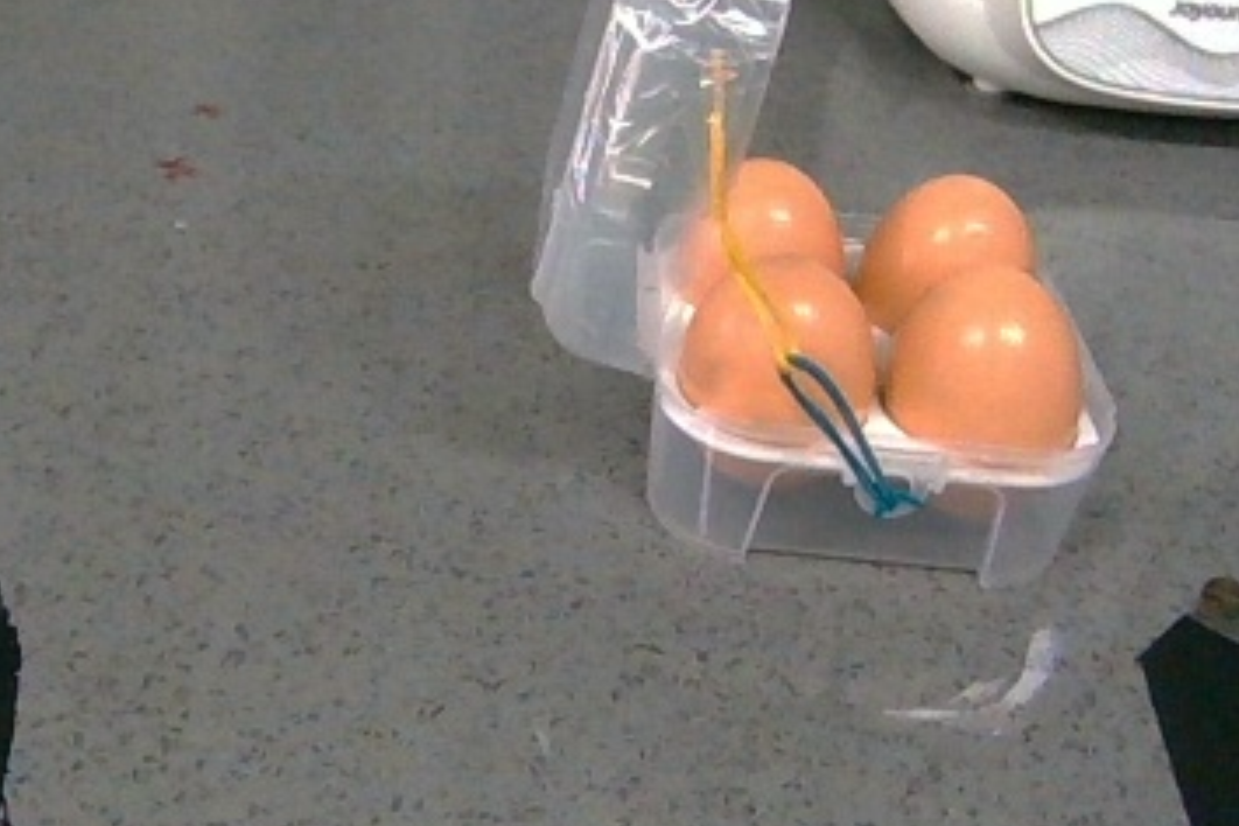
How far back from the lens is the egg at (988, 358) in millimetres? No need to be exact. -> around 292mm
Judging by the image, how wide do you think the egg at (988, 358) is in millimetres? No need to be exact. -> around 38mm
